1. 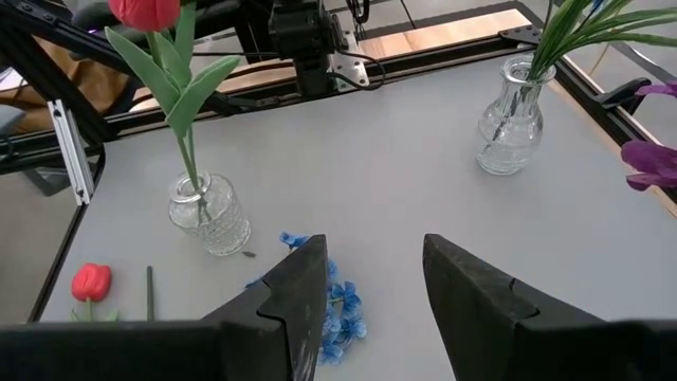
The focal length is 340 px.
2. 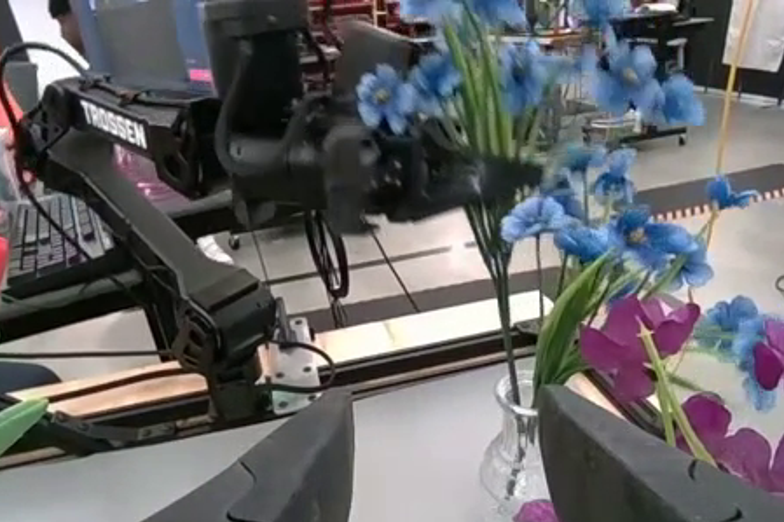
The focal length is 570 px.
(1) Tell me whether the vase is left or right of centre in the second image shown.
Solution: Right.
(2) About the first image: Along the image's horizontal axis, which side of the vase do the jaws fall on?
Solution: Left.
